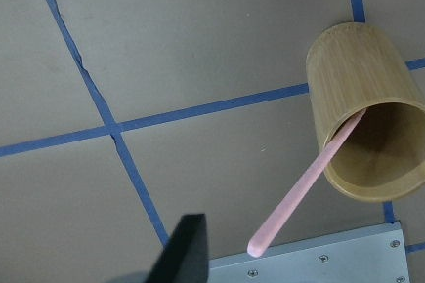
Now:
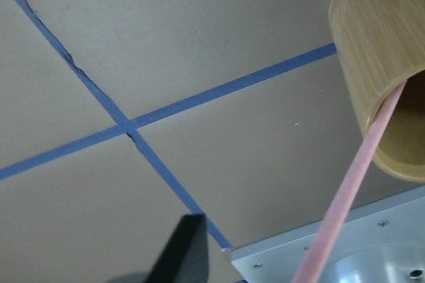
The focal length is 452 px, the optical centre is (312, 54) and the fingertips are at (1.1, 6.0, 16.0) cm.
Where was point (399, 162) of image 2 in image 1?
[345, 181]
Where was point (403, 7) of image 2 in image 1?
[366, 58]
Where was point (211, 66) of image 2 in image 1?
[199, 87]
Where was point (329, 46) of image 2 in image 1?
[303, 85]
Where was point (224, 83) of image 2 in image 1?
[208, 103]
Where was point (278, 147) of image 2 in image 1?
[243, 169]
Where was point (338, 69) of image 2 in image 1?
[307, 106]
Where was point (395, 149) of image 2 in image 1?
[344, 171]
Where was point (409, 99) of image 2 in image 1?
[362, 136]
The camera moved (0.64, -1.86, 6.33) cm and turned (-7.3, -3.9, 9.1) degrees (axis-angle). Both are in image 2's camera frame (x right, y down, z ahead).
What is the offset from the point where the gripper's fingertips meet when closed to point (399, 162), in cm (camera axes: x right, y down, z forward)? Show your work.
Same point in image 1: (345, 181)
Lens distortion: small
Without the rotation = (345, 181) rotated by (7.3, 3.9, -9.1) degrees = (390, 113)
Shift in y = 113 - 162 = -49 px
Pixels from centre = 113 - 54 = 59 px
Depth = (focal length * move down - pixels from centre * move ahead) / shift = (452 * (-1.86) - 59 * 6.33) / (-49) = (-840.72 - 373.47) / (-49) = -1214.19 / (-49) = 24.8 cm
Right of the camera = (x - centre x) * depth / focal length = (399 - 312) * 24.8 / 452 = 4.8 cm
Down from the camera = (y - centre y) * depth / focal length = (162 - 54) * 24.8 / 452 = 5.9 cm
From the fingertips = (right, down, depth) - fingertips = (4.8, 5.9, 24.8) - (1.1, 6.0, 16.0) = (3.7, -0.1, 8.8) cm
Between the fingers? no
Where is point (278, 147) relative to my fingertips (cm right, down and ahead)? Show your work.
Same point in image 1: (243, 169)
Lens distortion: small
Without the rotation = (243, 169) rotated by (7.3, 3.9, -9.1) degrees = (289, 116)
Shift in y = 116 - 147 = -31 px
Pixels from centre = 116 - 54 = 62 px
Depth = (focal length * move down - pixels from centre * move ahead) / shift = (452 * (-1.86) - 62 * 6.33) / (-31) = (-840.72 - 392.46) / (-31) = -1233.18 / (-31) = 39.8 cm
Right of the camera = (x - centre x) * depth / focal length = (278 - 312) * 39.8 / 452 = -3.0 cm
Down from the camera = (y - centre y) * depth / focal length = (147 - 54) * 39.8 / 452 = 8.2 cm
From the fingertips = (right, down, depth) - fingertips = (-3.0, 8.2, 39.8) - (1.1, 6.0, 16.0) = (-4.1, 2.2, 23.8) cm
Between the fingers? no
